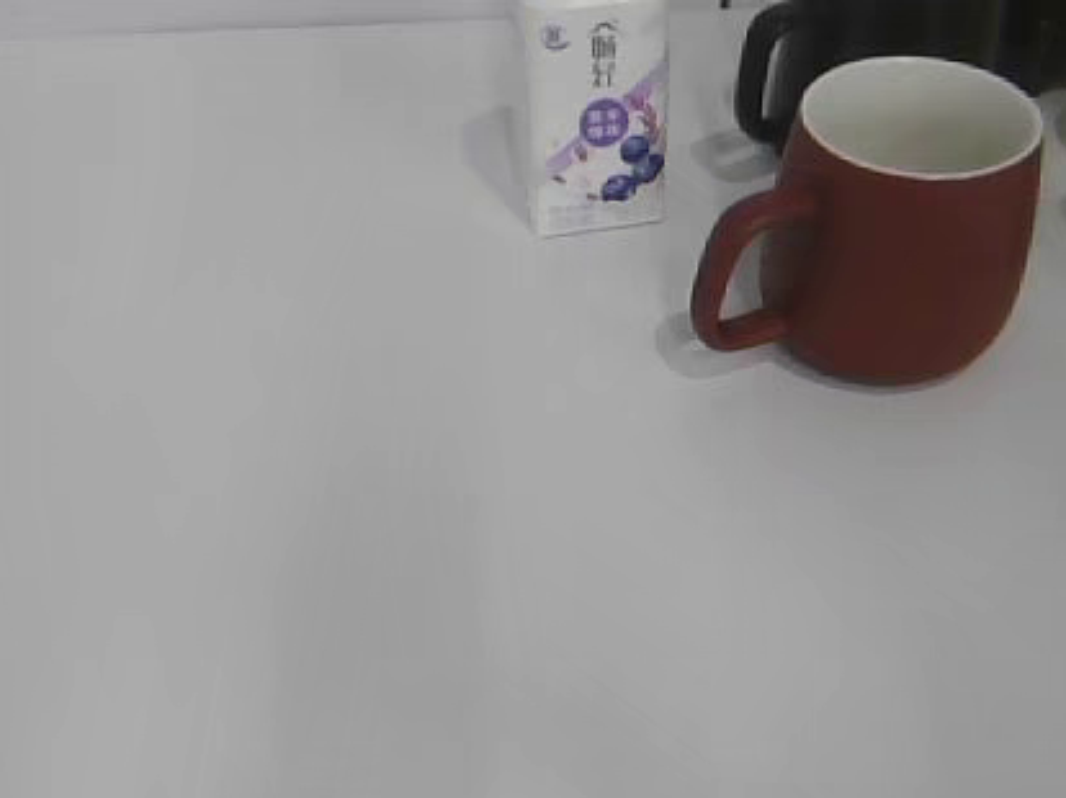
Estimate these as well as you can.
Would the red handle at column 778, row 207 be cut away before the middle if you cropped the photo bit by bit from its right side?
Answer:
yes
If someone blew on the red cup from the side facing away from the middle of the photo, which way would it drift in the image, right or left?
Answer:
left
